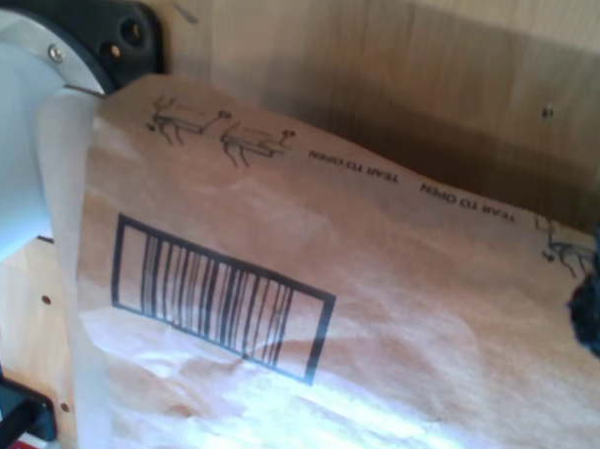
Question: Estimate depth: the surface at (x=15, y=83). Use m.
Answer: It's about 0.260 m away.

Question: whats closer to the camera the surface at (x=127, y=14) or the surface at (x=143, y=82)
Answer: That would be the surface at (x=143, y=82).

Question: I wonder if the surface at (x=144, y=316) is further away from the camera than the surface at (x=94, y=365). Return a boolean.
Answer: False

